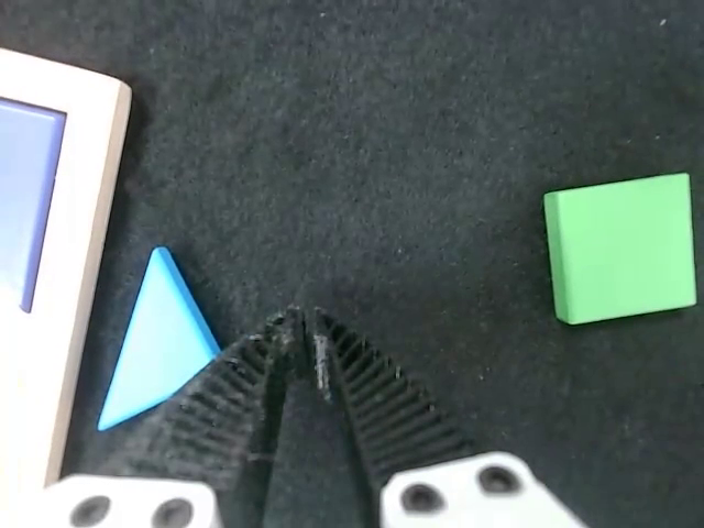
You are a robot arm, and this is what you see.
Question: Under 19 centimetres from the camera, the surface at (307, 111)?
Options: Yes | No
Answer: Yes

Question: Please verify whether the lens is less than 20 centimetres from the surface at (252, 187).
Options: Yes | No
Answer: Yes

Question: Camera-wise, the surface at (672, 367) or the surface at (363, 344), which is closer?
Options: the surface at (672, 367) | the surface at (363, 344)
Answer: the surface at (363, 344)

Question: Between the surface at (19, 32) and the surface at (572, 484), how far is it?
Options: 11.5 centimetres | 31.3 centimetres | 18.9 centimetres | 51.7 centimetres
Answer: 18.9 centimetres

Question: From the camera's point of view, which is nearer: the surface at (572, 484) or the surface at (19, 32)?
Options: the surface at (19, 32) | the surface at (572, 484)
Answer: the surface at (19, 32)

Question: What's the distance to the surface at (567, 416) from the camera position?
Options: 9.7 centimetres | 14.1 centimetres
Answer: 14.1 centimetres

